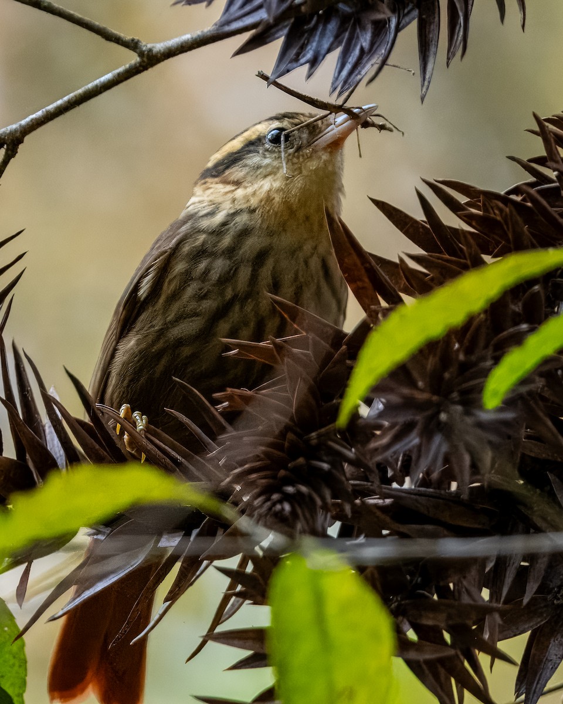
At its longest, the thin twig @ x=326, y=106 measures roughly 0.041 metres.
